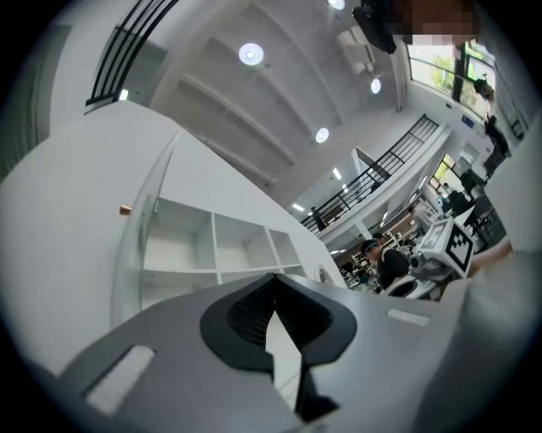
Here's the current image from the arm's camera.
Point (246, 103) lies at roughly 288 centimeters from the camera.
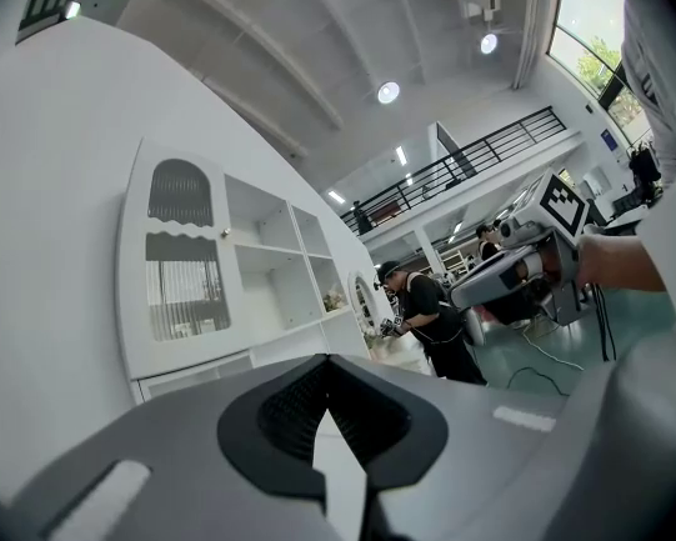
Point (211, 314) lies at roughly 38 centimeters from the camera.
